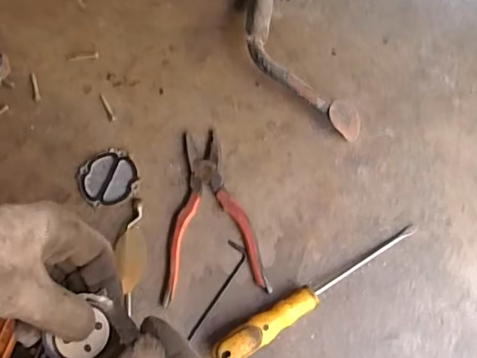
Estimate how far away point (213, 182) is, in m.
0.50
